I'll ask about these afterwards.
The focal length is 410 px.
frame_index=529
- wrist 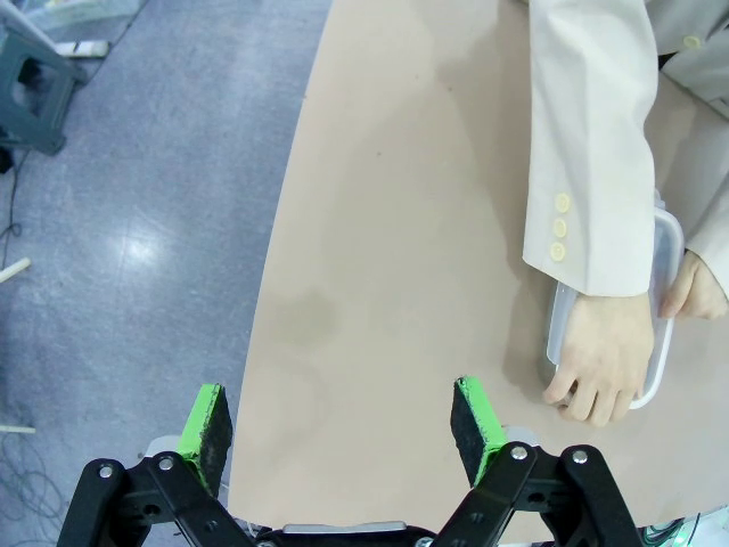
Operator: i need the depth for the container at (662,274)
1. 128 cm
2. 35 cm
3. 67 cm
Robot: 2
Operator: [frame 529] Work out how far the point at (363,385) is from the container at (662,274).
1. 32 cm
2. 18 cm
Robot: 1
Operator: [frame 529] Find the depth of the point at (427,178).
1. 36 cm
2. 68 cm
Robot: 1
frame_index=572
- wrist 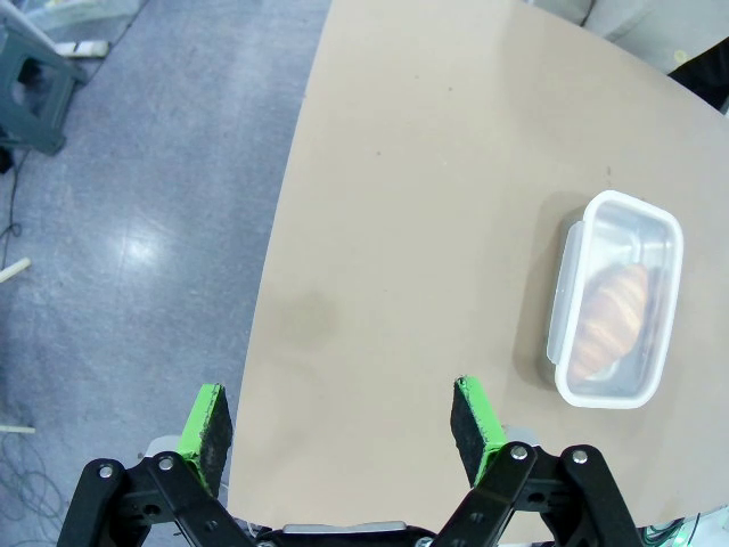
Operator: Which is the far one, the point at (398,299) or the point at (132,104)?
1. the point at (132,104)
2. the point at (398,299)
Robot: 1
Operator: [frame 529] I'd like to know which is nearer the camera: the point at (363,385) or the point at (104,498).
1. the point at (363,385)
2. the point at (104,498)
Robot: 2
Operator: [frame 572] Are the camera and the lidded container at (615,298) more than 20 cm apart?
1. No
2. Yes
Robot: 2
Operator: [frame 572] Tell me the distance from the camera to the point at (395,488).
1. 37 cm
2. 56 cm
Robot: 1
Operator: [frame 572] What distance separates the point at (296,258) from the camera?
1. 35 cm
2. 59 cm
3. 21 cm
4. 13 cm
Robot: 1
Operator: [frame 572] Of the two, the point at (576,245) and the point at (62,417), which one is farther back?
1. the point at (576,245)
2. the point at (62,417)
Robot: 2
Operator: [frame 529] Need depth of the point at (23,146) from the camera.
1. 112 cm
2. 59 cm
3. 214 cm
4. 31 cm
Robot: 1
